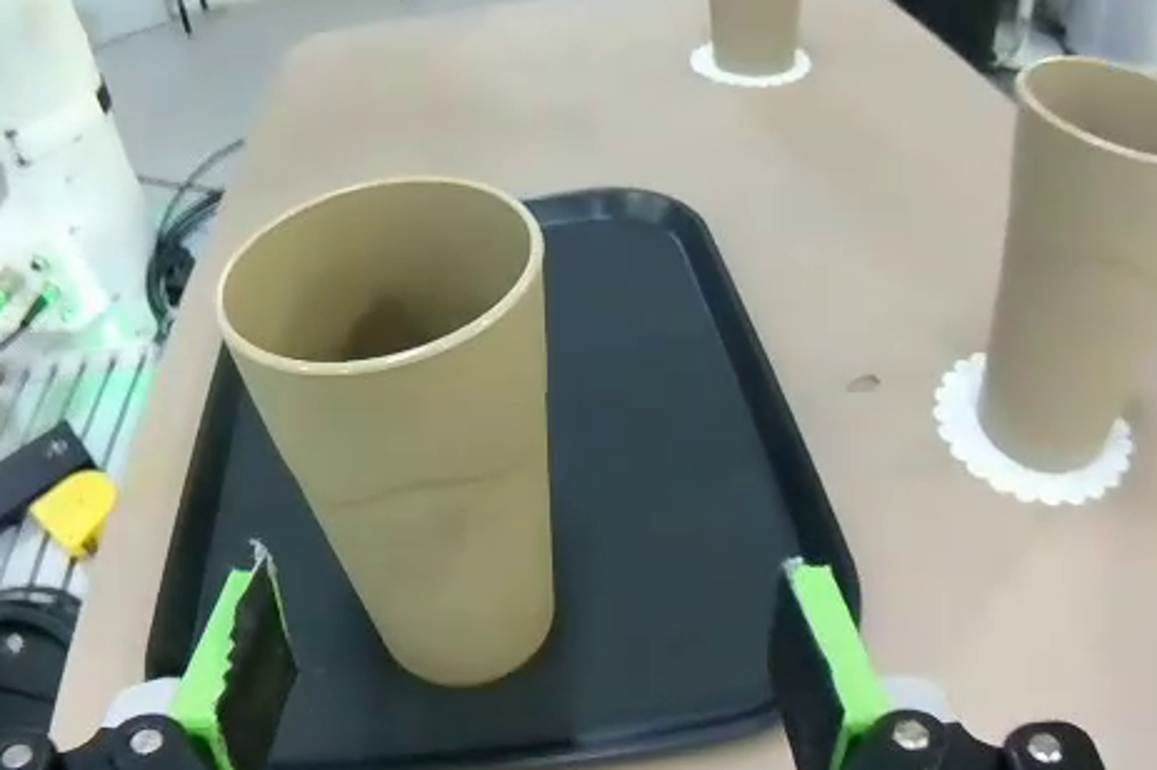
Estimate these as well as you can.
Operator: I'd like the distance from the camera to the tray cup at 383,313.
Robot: 28.3 cm
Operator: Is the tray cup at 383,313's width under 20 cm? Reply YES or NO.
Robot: YES
